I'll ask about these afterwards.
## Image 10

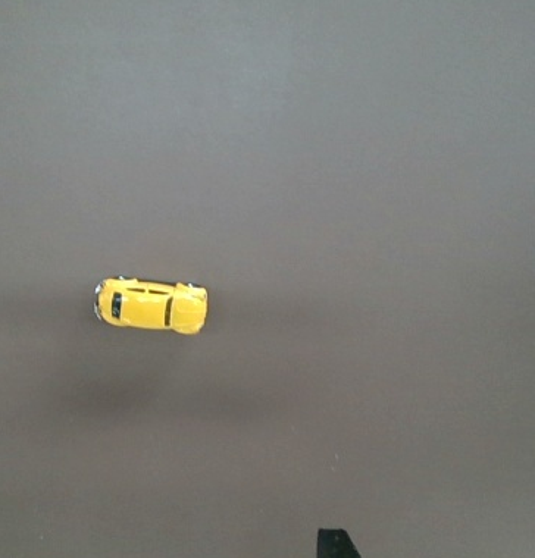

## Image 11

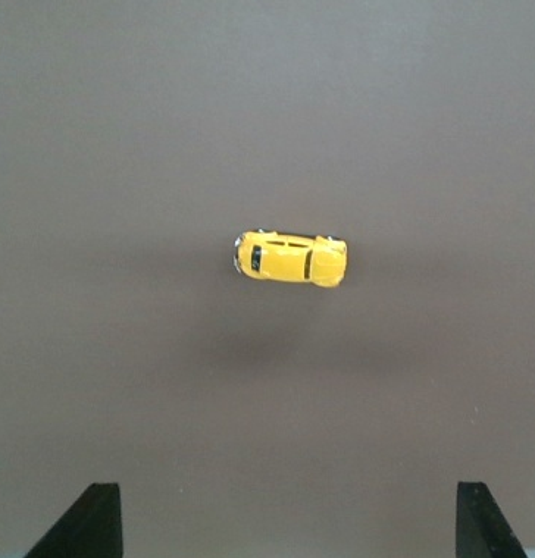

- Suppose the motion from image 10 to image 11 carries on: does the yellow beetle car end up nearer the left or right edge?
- right
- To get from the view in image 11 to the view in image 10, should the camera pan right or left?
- right
